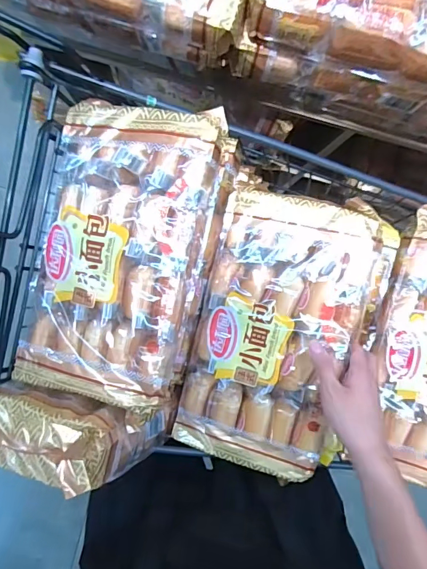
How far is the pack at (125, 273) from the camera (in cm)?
48.3
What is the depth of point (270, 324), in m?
0.495
